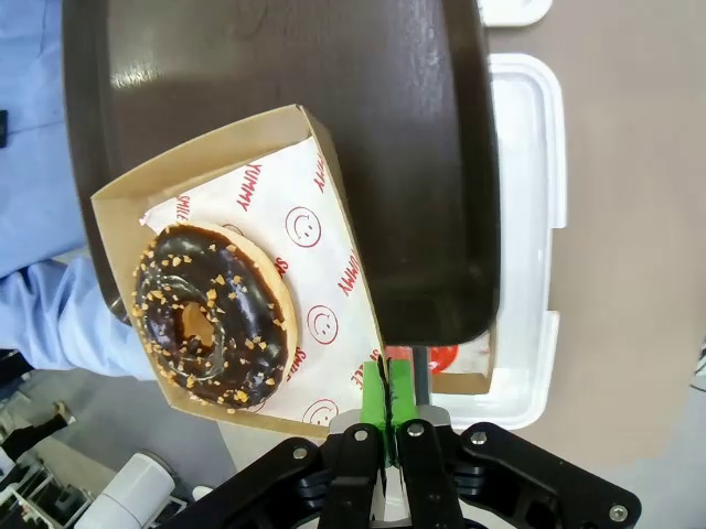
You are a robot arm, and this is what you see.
Measured from the camera, the point at [494, 359] sits behind the point at [278, 223] by 11.9 inches.
Of the point at [231, 456] and the point at [38, 436], the one nearer the lens is the point at [231, 456].
The camera depth at the point at [463, 378] is 19.1 inches.
Relative to the camera, the point at [531, 301] sits at a depth of 17.1 inches.
The 3D distance between the point at [231, 456] and the point at [278, 223] comes to 91.1 inches.
The actual distance between the point at [531, 301] and the point at [38, 436] is close to 147.6 inches.
The point at [583, 135] lies at roughly 14.1 inches from the camera.
